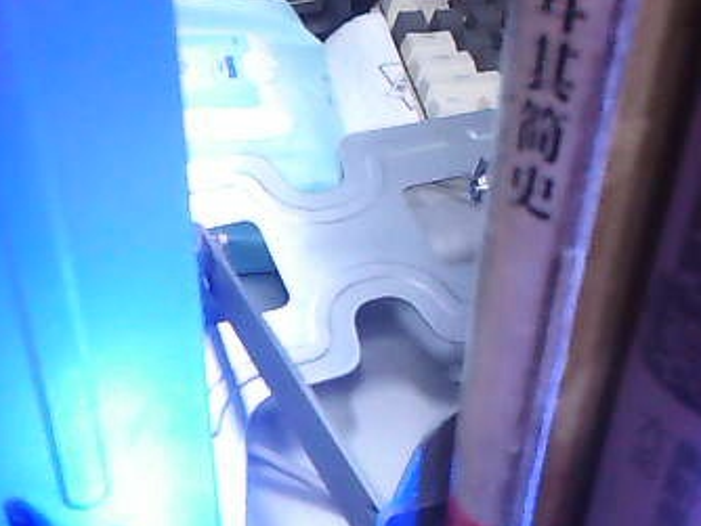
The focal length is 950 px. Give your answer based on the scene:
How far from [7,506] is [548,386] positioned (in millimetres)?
62

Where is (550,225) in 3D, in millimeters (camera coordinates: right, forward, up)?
(21, 100, 4)

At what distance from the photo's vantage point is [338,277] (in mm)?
281

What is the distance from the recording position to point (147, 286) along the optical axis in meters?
0.092

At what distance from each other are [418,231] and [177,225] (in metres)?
0.211

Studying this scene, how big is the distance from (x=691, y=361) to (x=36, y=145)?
0.218 feet

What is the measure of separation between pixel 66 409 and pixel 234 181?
0.210 meters

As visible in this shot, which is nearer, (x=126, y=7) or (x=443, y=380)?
(x=126, y=7)

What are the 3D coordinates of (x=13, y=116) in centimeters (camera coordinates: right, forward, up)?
(-2.7, 7.7, 1.2)

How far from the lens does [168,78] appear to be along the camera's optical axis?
3.20 inches

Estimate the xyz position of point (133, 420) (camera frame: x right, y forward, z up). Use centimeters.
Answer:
(-2.3, 10.0, -1.7)

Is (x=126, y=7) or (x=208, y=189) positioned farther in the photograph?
(x=208, y=189)

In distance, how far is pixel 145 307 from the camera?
0.305 feet

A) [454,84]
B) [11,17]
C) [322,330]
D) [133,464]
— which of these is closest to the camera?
[11,17]

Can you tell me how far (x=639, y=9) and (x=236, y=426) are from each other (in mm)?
198

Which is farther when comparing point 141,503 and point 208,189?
point 208,189

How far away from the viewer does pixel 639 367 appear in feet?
0.348

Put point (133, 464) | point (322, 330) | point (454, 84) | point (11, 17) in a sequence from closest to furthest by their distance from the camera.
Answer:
point (11, 17) → point (133, 464) → point (322, 330) → point (454, 84)

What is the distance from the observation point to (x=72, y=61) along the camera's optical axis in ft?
0.252

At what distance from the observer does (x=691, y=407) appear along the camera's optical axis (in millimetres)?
99

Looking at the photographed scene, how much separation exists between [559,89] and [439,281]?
0.197 meters

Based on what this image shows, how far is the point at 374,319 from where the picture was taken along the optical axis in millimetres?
308

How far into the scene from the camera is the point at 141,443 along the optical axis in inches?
4.03
